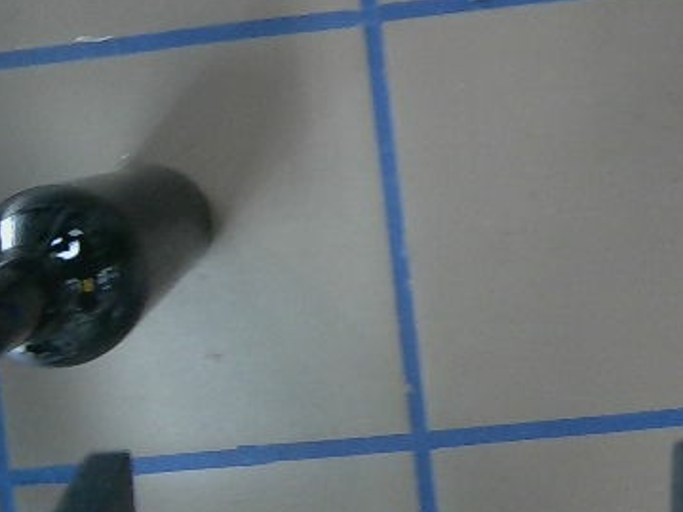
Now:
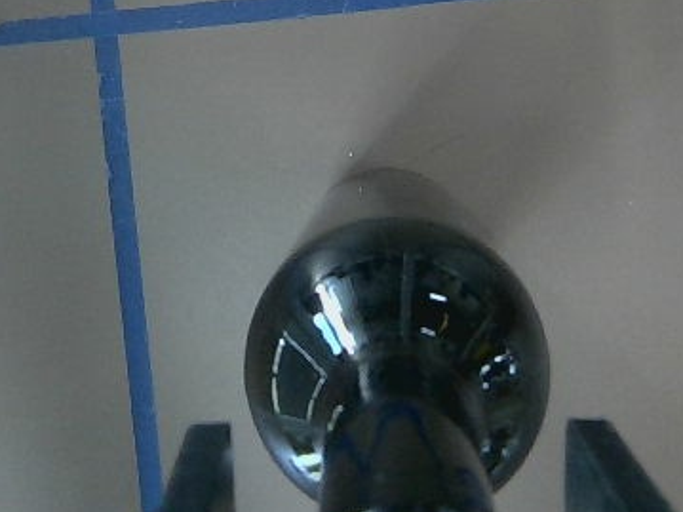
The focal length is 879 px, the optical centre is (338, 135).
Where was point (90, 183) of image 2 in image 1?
out of view
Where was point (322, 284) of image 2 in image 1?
[9, 225]
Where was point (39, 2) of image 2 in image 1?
out of view
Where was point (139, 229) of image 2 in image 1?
out of view
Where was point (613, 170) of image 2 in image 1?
[310, 163]
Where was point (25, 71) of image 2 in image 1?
out of view
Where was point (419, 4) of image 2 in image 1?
[169, 48]
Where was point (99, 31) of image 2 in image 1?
out of view
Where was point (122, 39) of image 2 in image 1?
out of view
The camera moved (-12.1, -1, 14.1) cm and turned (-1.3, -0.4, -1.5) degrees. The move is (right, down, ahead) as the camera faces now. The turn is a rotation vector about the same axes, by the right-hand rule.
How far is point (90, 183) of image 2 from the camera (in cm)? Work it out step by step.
In image 1: out of view, so can't triangulate
Estimated depth ≈ 36.2 cm
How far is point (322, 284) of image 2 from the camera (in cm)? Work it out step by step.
In image 1: (9, 225)
Lens distortion: small
Corrected for the turn = (9, 225) rotated by (1.3, 0.4, 1.5) degrees = (15, 196)
Shift in x = 15 - 322 = -307 px
Pixels from centre = 15 - 338 = -323 px
Depth = (focal length × move right - pixels from centre × move ahead) / shift = (879 × (-12.1) - (-323) × 14.1) / (-307) = (-10635.9 - (-4554.3)) / (-307) = -6081.6 / (-307) = 19.8 cm
